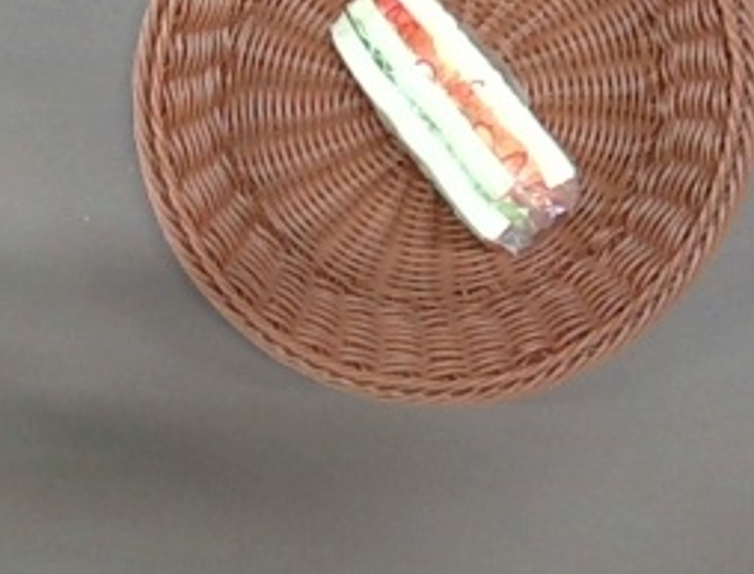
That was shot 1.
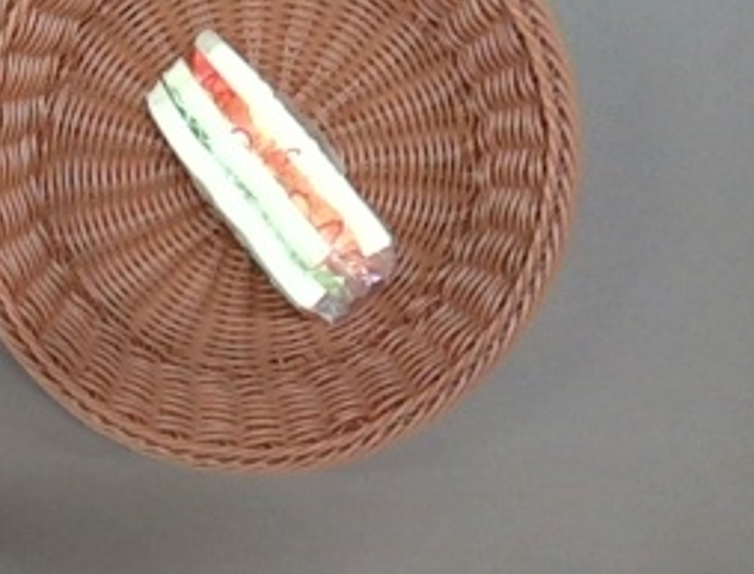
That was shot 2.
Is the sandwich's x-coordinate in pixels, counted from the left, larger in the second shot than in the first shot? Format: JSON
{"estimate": "no"}
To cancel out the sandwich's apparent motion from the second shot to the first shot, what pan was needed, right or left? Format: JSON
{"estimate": "right"}
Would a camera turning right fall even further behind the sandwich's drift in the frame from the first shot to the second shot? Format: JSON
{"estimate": "yes"}
